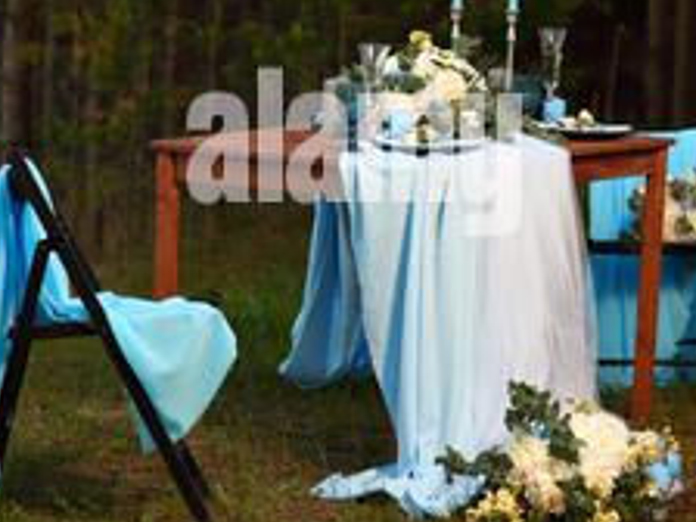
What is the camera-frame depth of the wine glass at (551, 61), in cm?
761.3
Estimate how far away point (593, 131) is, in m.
7.674
